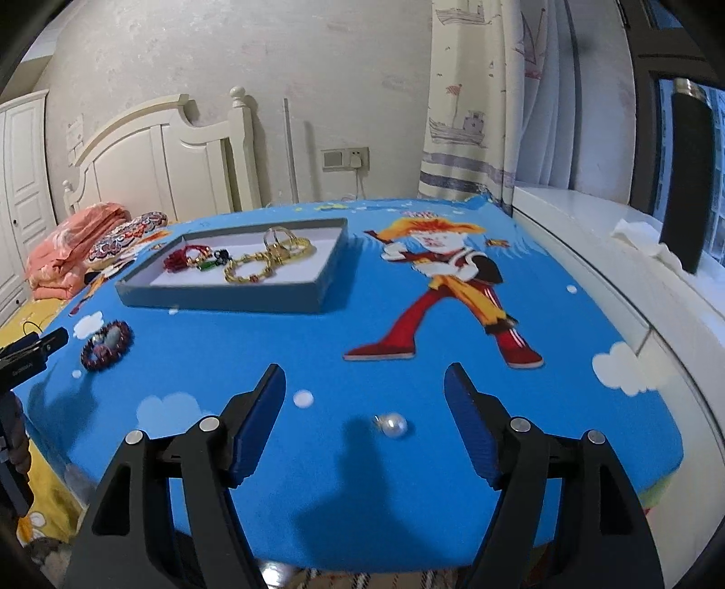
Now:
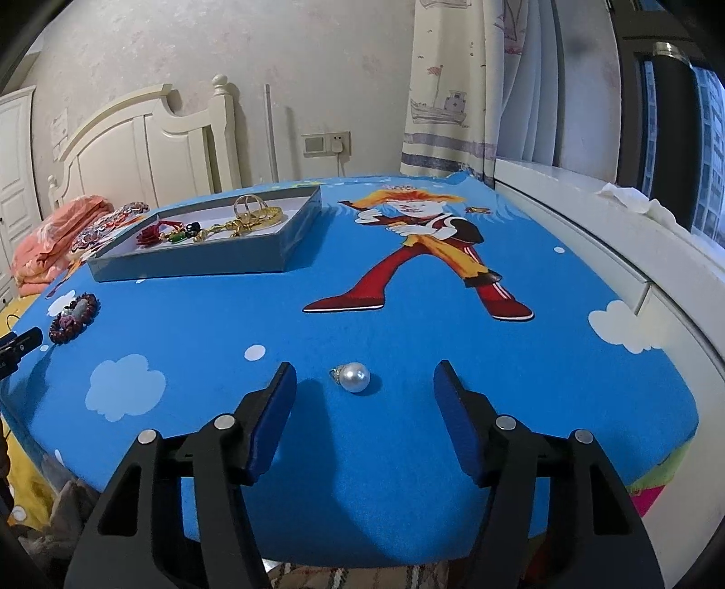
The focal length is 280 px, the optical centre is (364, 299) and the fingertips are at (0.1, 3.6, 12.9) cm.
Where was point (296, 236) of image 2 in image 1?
[329, 277]
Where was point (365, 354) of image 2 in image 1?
[401, 404]
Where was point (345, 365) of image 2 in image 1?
[386, 415]
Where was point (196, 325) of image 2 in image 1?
[240, 368]
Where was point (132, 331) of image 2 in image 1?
[173, 368]
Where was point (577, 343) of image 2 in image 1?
[580, 387]
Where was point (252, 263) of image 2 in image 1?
[288, 304]
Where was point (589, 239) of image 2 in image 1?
[599, 279]
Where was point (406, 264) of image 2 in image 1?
[433, 309]
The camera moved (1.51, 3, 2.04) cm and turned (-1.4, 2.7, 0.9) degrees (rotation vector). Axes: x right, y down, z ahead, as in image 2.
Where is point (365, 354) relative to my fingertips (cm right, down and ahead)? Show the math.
In image 1: (401, 404)
Lens distortion: too large to triangulate
Depth: about 14.3 cm
Right of the camera = (x - centre x) * depth / focal length = (365 - 364) * 14.3 / 280 = 0.1 cm
Down from the camera = (y - centre y) * depth / focal length = (354 - 299) * 14.3 / 280 = 2.8 cm
Offset = (right, down, depth) - fingertips = (0.1, 2.8, 14.3) - (0.1, 3.6, 12.9) = (0.0, -0.8, 1.4) cm
Between the fingers? no
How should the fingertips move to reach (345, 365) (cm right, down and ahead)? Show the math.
In image 1: (386, 415)
Lens distortion: too large to triangulate
Depth: about 12.3 cm
Right of the camera = (x - centre x) * depth / focal length = (345 - 364) * 12.3 / 280 = -0.8 cm
Down from the camera = (y - centre y) * depth / focal length = (365 - 299) * 12.3 / 280 = 2.9 cm
Offset = (right, down, depth) - fingertips = (-0.8, 2.9, 12.3) - (0.1, 3.6, 12.9) = (-0.9, -0.7, -0.6) cm
Between the fingers? yes
